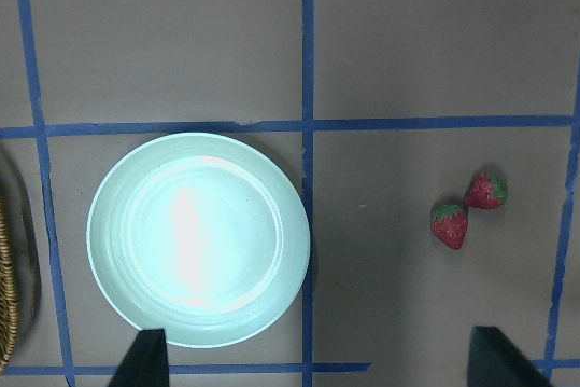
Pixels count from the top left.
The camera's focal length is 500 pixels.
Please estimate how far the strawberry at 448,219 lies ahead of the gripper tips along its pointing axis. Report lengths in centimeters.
28.5 centimeters.

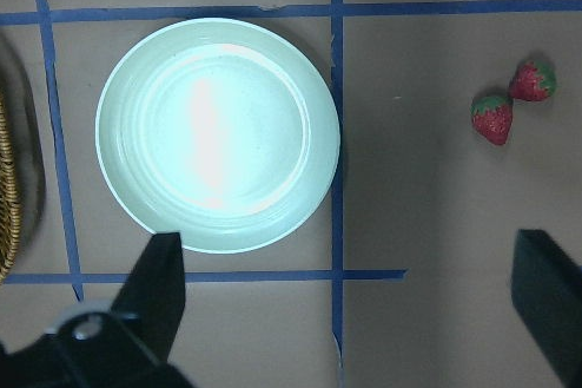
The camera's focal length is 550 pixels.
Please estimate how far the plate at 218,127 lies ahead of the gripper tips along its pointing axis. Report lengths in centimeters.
30.1 centimeters.

